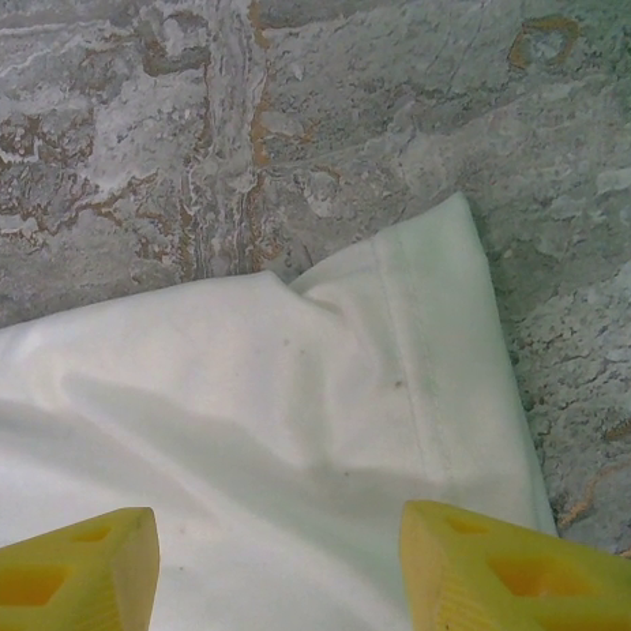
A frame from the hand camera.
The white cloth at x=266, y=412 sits 16 cm from the camera.
